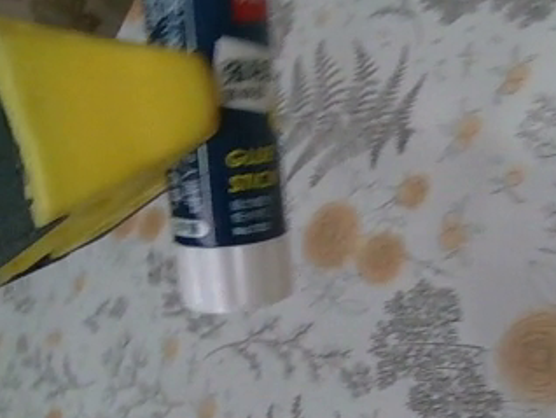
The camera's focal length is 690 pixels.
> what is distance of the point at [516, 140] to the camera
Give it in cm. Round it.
about 33 centimeters
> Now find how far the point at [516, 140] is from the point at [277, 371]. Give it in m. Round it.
about 0.18 meters
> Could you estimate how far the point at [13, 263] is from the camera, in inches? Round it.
about 5 inches
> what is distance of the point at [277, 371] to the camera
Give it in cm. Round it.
about 39 centimeters
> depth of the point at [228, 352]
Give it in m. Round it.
about 0.42 meters
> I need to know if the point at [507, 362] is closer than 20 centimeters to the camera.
no
